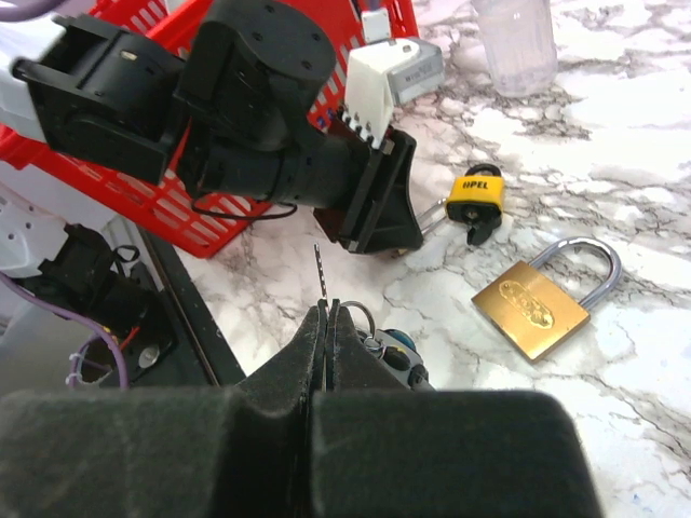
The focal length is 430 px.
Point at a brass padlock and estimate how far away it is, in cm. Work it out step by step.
Location: (531, 310)
Edge pixels: (502, 332), (610, 247)
Size in the image = sqrt((610 - 502)^2 + (332 - 247)^2) = 137 px
Actual size: about 10.2 cm
Distance from the camera = focal length * actual size / size in the image = 430 * 10.2 / 137 = 32.0 cm
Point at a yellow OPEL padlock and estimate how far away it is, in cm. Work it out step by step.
Location: (473, 204)
Edge pixels: (456, 220), (503, 185)
Size in the image = sqrt((503 - 456)^2 + (220 - 185)^2) = 59 px
Actual size: about 5.0 cm
Distance from the camera = focal length * actual size / size in the image = 430 * 5.0 / 59 = 36.4 cm
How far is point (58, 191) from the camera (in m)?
0.69
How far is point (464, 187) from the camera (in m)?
0.38
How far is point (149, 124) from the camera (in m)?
0.24
